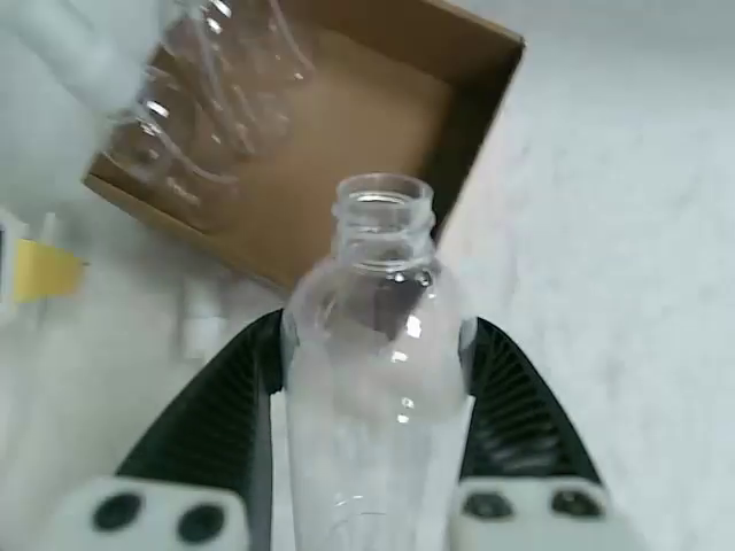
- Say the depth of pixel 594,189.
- Around 28.6 centimeters
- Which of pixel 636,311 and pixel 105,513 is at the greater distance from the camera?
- Pixel 636,311
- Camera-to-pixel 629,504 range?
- Around 24.7 centimeters
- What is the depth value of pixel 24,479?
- Around 25.1 centimeters
